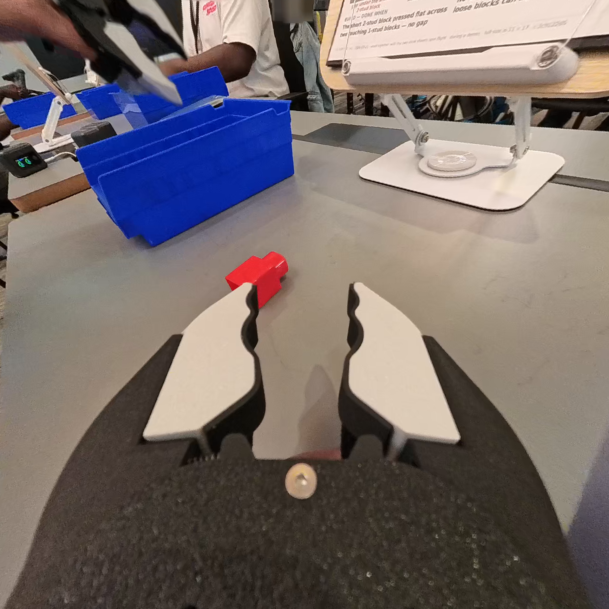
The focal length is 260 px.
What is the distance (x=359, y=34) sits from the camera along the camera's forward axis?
28.7cm

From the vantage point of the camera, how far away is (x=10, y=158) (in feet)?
2.110

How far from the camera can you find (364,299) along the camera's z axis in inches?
4.37

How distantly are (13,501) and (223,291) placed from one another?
0.681 ft

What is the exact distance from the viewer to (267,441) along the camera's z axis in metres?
0.167

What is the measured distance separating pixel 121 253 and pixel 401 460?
17.08 inches

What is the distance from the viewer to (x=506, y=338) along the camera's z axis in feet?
0.610

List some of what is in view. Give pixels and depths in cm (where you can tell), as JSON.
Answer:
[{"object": "instruction sheet", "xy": [461, 26], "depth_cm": 22.2}, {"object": "blue bin", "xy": [187, 178], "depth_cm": 33.8}, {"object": "white shirt", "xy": [240, 25], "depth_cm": 93.4}, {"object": "red one-stud block", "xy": [258, 278]}, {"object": "white stand", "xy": [461, 171], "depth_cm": 34.3}, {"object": "grey table", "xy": [428, 280], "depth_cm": 23.6}]

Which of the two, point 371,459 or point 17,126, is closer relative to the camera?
point 371,459

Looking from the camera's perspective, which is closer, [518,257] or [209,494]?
[209,494]

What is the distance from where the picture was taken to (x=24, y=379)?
23.8 cm

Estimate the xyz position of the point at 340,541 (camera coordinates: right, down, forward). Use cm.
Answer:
(0.6, 3.9, 4.2)

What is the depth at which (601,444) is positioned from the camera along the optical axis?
0.450 feet

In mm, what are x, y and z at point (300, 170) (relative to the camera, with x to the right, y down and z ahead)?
(-7, -240, 458)

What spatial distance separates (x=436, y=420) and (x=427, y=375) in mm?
15

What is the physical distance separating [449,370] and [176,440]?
0.254ft

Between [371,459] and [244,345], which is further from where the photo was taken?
[244,345]

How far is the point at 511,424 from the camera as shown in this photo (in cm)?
15.0
